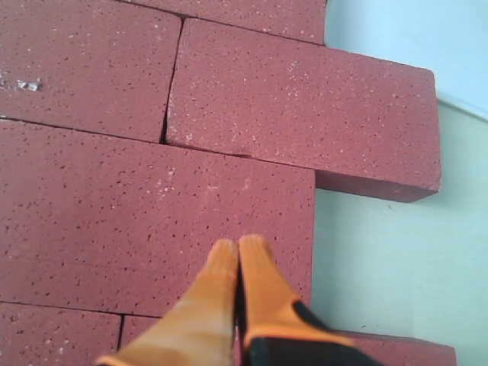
- What's the end-to-end length of the brick located at [351, 117]? Round it.
- Roughly 0.23 metres at its longest.
